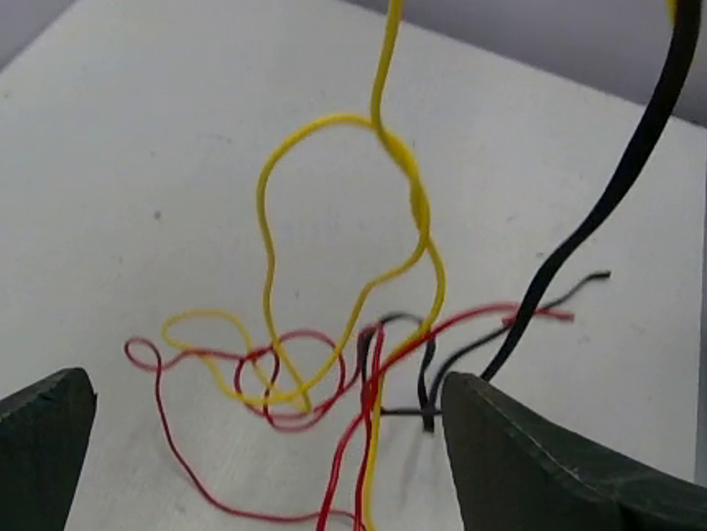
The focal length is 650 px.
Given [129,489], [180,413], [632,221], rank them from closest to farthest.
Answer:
[129,489], [180,413], [632,221]

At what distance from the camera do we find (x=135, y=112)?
616 mm

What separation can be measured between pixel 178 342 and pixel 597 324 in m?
0.359

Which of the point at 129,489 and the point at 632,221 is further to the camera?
the point at 632,221

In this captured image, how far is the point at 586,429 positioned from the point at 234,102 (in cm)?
44.0

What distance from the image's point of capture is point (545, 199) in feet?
2.158

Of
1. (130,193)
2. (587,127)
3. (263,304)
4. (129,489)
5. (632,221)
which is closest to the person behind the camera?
(129,489)

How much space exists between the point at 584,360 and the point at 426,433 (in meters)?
0.161

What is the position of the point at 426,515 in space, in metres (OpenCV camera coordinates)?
(0.051, 0.176, 0.448)

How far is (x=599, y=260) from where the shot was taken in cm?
62.6

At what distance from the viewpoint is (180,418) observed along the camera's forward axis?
450 mm

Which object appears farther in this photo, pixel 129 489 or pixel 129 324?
pixel 129 324

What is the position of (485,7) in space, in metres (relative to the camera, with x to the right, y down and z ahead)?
(0.152, -0.299, 0.793)

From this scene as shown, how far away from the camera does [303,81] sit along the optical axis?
0.689 meters

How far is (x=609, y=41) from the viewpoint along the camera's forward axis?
0.785 metres

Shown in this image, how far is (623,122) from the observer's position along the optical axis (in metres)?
0.756

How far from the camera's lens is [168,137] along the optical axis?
605 mm

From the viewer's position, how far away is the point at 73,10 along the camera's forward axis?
0.687 m

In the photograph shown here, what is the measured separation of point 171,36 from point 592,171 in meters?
0.463

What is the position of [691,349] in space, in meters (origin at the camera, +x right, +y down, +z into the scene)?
(0.293, 0.074, 0.587)

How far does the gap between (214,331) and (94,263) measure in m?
0.115

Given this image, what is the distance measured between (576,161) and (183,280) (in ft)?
1.398
